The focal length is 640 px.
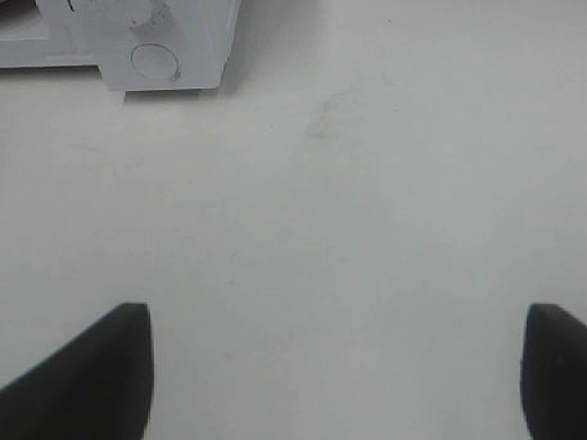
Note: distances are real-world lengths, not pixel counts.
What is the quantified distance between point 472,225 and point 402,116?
0.390 feet

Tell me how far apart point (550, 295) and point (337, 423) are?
0.498 ft

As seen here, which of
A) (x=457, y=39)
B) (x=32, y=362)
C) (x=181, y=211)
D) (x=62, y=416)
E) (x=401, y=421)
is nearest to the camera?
(x=62, y=416)

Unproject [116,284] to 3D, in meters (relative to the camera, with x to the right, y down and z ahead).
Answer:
(-0.115, 0.041, 0.433)

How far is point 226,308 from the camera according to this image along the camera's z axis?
41.2 cm

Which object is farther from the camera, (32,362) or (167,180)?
(167,180)

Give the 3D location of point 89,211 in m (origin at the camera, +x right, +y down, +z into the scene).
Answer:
(-0.146, -0.007, 0.475)

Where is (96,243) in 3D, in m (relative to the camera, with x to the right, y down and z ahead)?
(-0.134, 0.015, 0.456)

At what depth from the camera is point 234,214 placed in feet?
1.50

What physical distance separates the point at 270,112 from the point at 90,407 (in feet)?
1.45

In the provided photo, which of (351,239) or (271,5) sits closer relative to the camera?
(351,239)

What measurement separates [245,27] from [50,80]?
17.8 centimetres

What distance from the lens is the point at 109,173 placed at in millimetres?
497

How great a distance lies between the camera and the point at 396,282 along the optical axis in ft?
1.34

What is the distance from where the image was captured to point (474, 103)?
50.3 centimetres

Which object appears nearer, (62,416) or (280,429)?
(62,416)

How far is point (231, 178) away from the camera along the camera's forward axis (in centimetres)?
48.0

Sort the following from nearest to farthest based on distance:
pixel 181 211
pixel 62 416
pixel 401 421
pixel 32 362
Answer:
pixel 62 416 < pixel 401 421 < pixel 32 362 < pixel 181 211

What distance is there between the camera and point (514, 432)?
1.124 ft

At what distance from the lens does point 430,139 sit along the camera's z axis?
0.48 metres

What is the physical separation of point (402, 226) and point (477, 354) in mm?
102

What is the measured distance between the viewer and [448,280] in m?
0.40

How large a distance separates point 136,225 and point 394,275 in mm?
185
